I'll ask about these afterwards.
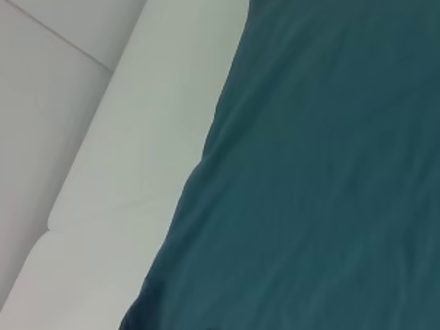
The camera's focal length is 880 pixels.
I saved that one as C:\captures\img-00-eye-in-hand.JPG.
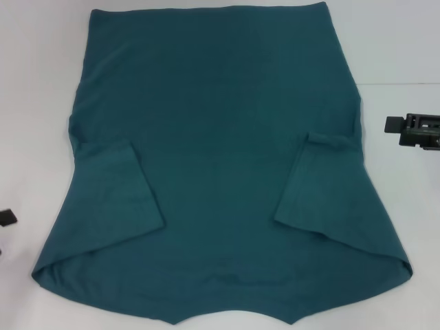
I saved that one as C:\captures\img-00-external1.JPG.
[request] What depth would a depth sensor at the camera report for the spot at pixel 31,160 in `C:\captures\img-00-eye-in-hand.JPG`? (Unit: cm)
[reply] About 101.3 cm.
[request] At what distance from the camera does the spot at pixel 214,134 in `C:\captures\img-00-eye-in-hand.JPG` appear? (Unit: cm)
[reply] About 74.6 cm.
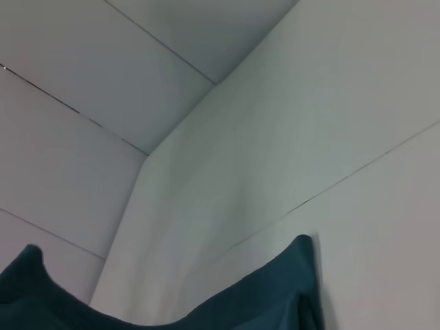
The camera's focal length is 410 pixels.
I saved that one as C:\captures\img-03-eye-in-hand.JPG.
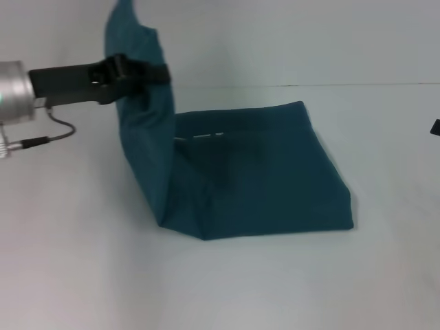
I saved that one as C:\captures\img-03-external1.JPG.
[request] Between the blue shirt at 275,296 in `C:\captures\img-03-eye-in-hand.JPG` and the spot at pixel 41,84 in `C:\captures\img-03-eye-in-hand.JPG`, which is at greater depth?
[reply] The spot at pixel 41,84 in `C:\captures\img-03-eye-in-hand.JPG`.
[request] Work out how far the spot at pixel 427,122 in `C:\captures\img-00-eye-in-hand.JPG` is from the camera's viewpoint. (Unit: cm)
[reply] About 52.3 cm.
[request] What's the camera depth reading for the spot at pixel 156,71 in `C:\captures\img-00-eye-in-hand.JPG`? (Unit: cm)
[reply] About 95.7 cm.
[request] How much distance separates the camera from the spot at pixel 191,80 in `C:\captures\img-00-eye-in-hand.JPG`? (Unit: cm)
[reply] About 86.3 cm.
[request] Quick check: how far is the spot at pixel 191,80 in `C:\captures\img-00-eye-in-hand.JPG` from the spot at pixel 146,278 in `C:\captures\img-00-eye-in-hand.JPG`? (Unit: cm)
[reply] About 24.6 cm.
